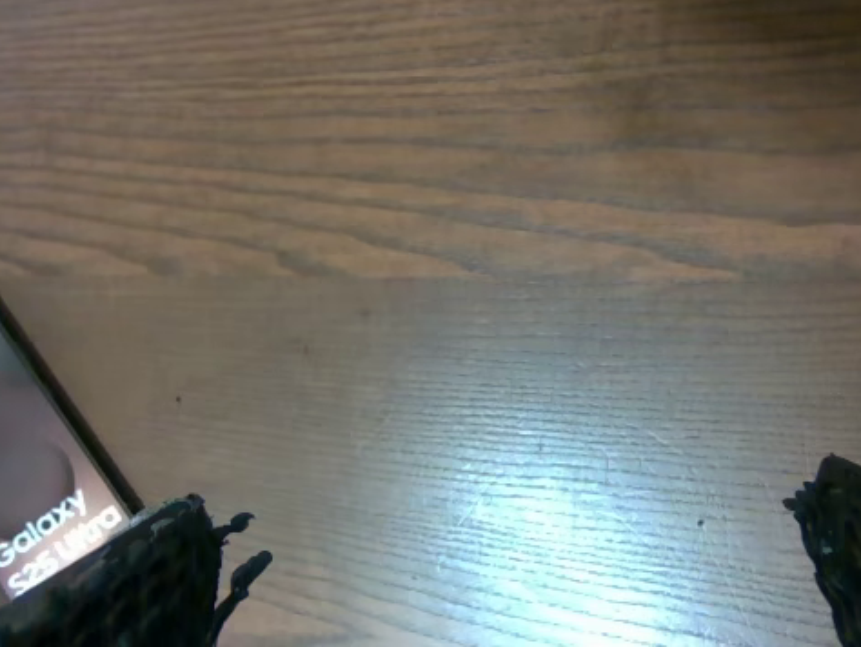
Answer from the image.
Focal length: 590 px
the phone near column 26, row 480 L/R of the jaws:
left
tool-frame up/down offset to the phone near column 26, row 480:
157 millimeters down
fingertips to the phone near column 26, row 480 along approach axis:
197 millimeters
